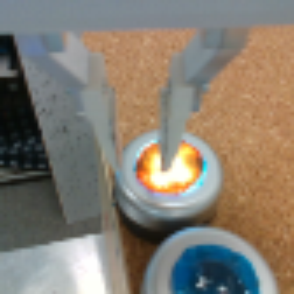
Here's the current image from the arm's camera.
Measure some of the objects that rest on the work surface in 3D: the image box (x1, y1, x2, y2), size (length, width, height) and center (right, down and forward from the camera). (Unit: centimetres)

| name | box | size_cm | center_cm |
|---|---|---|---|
| round silver tin | [116, 130, 224, 231] | [6.2, 6.1, 3.9] | [1.3, 2.7, 23.5] |

